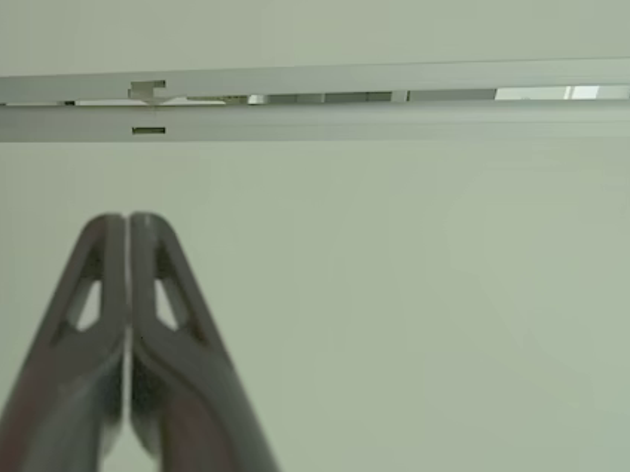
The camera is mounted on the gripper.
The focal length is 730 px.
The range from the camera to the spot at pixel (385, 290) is 0.92 metres.
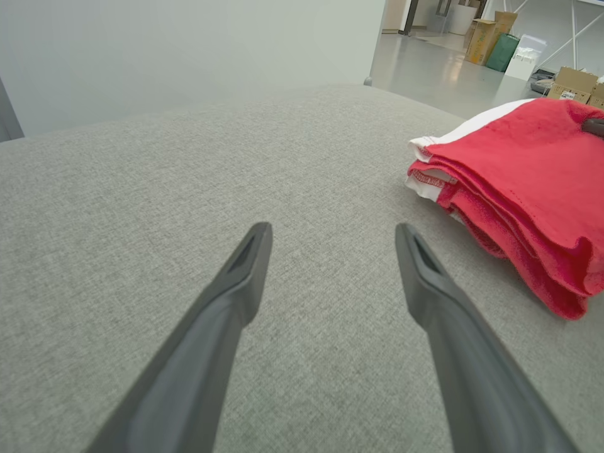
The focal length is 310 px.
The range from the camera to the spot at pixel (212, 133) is 0.29 metres.
